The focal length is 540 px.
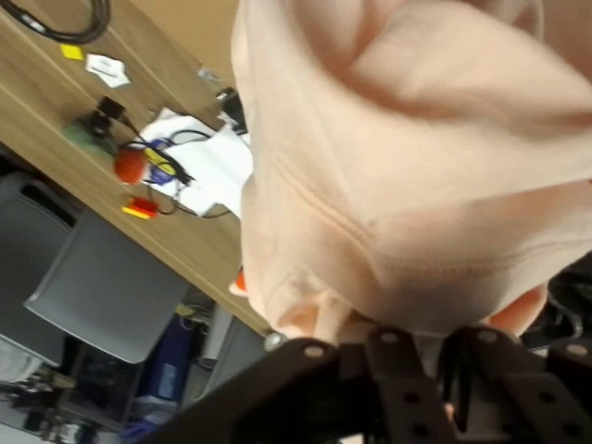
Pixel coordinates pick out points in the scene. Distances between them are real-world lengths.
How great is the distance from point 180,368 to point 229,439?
3761 mm

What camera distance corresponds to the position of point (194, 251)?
1599 mm

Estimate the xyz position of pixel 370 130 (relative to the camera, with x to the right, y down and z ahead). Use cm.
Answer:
(1.8, -2.2, 13.2)

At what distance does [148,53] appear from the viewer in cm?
103.3

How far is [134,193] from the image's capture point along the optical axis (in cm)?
140.7

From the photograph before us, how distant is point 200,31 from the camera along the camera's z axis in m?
0.65

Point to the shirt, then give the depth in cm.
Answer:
(448, 158), 12.7 cm

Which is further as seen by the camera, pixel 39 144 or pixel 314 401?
pixel 39 144

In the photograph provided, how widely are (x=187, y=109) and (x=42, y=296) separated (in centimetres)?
76.4

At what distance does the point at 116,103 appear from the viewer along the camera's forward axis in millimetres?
1154

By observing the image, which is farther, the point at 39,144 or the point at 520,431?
the point at 39,144

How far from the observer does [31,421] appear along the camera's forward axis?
322.5 cm

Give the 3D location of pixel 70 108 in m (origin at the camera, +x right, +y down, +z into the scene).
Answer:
(-0.487, -0.244, 1.191)

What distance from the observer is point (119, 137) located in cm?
124.1

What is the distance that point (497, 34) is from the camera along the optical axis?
0.13 meters

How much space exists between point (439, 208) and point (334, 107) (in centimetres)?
3.6

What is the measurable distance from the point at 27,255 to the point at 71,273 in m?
0.14

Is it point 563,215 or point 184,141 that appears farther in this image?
point 184,141
